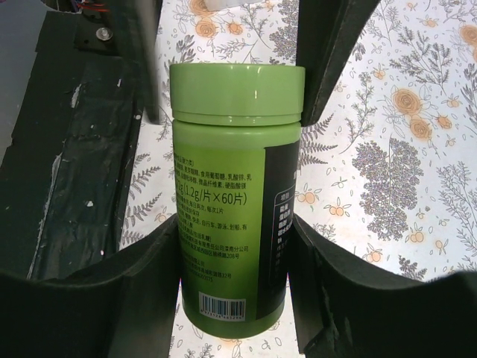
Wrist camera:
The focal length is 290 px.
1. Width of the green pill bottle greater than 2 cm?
Yes.
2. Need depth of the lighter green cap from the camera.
8.8 cm.
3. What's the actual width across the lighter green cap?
1.8 cm.
